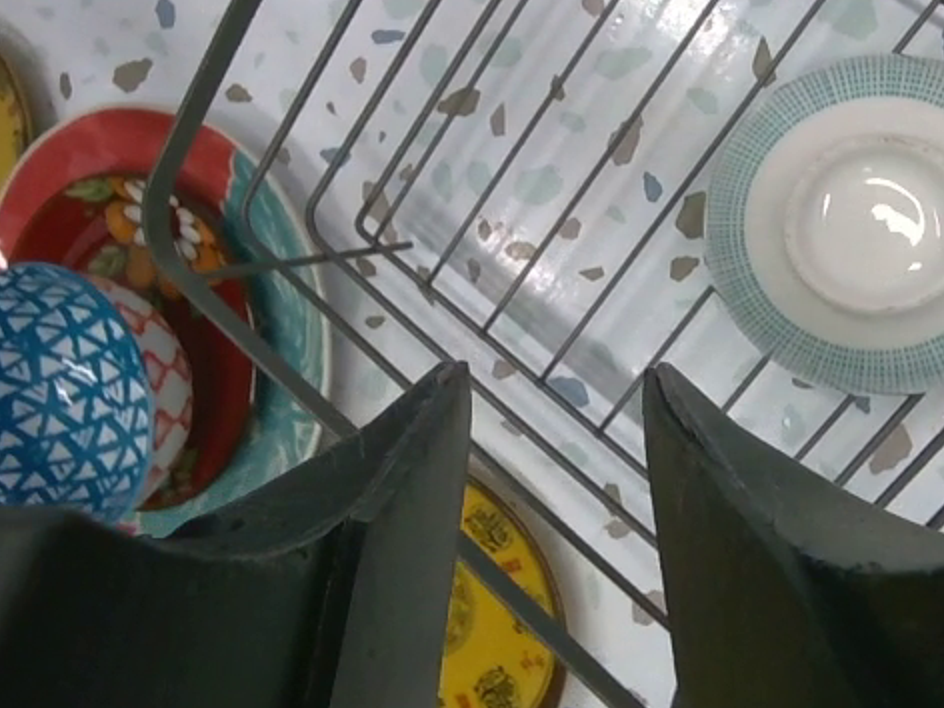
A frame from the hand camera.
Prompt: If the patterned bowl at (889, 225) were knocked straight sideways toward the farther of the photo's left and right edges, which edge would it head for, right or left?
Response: Left.

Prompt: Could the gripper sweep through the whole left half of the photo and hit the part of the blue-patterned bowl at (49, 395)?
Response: Yes.

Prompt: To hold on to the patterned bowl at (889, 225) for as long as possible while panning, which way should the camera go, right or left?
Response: Right.

